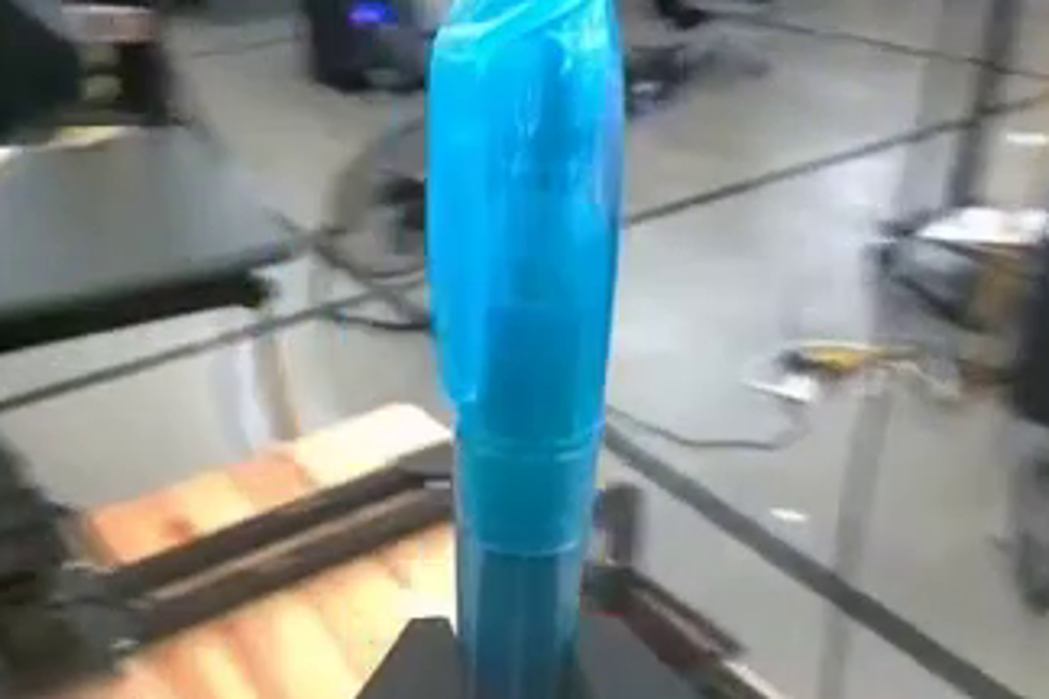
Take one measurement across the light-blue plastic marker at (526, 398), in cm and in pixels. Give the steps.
Physical size ≈ 1.2 cm
Edges: (448, 398), (603, 398)
Size in the image = 603 - 448 = 155 px
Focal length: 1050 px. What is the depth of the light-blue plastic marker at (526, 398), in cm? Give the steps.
Distance from the camera = focal length · physical size / size in the image = 1050 · 1.2 / 155 = 8.1 cm
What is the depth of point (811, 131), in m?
4.55
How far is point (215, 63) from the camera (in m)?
6.28
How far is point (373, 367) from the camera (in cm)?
304.4
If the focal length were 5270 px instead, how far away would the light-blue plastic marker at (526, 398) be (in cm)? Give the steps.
Distance from the camera = focal length · physical size / size in the image = 5270 · 1.2 / 155 = 40.8 cm
